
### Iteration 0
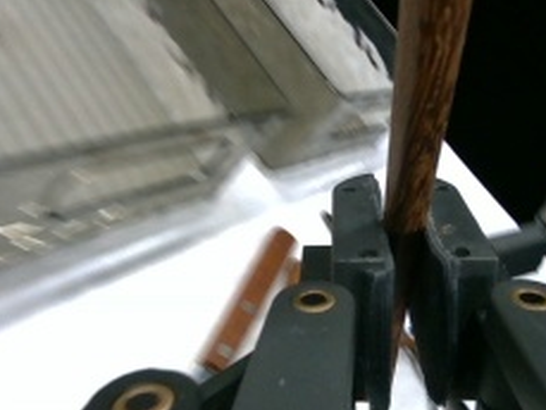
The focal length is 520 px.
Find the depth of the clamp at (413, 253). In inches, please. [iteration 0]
3.4 in
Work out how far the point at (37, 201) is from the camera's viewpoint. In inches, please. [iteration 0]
7.5 in

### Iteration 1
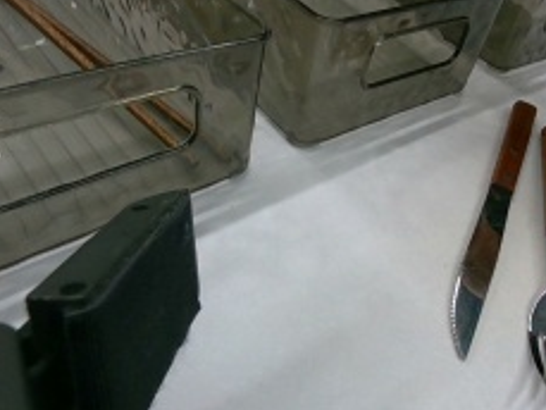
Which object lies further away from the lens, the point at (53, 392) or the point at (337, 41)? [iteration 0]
the point at (337, 41)
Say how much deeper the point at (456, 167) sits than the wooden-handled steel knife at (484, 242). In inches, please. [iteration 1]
1.7 in
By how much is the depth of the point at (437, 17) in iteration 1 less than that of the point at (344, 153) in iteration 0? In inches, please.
5.4 in
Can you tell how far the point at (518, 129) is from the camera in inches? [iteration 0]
41.9 in
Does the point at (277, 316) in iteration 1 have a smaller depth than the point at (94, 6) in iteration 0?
yes
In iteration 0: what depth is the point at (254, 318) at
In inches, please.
10.4 in
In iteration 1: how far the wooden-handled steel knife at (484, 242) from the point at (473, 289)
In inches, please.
1.2 in
